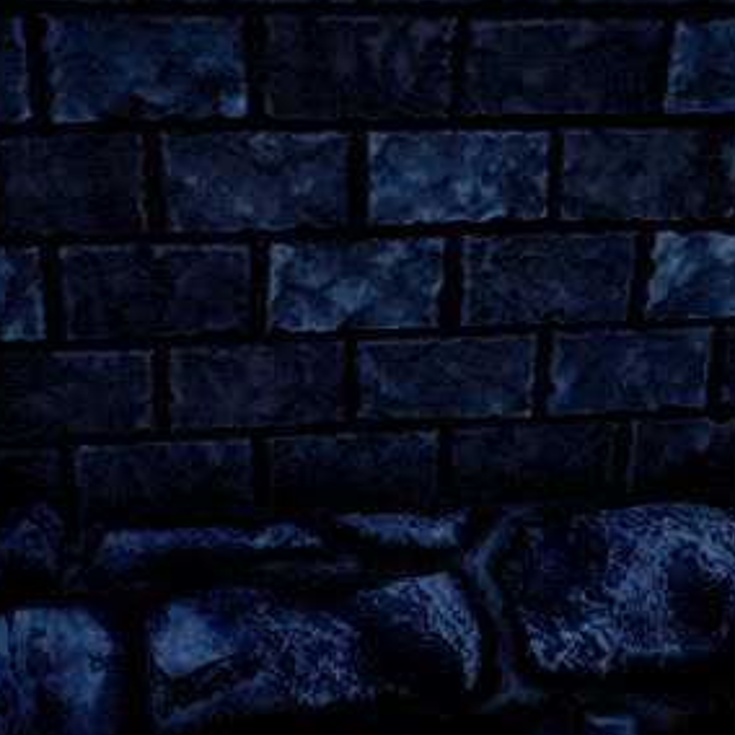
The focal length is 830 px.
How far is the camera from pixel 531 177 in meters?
1.66

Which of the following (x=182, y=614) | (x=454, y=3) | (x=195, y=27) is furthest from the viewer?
(x=454, y=3)

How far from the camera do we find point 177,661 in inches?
49.9

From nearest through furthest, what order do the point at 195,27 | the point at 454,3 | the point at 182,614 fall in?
the point at 182,614 → the point at 195,27 → the point at 454,3

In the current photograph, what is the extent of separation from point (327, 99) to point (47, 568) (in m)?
0.98

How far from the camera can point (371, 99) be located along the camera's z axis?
61.5 inches

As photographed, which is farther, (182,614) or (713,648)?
(713,648)

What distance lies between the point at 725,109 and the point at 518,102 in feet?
1.32

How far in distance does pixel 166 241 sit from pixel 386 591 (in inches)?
29.6

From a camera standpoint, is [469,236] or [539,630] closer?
[539,630]

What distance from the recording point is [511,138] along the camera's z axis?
1.63 m

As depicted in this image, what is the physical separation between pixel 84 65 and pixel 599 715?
4.64ft

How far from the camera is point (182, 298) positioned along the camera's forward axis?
1537 mm

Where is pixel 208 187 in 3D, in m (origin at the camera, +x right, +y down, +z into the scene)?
(-0.30, -0.32, 1.52)

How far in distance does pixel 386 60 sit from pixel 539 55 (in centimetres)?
28

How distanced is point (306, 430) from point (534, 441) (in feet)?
1.55

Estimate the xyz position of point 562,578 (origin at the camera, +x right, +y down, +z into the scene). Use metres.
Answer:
(0.35, 0.40, 1.57)

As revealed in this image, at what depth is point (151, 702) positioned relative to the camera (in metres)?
1.23

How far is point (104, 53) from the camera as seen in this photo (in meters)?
1.44

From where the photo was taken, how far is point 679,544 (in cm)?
164

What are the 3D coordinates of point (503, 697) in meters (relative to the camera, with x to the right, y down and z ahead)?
(0.23, 0.57, 1.41)

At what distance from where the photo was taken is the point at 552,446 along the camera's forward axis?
1.77m

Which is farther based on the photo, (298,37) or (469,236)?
(469,236)
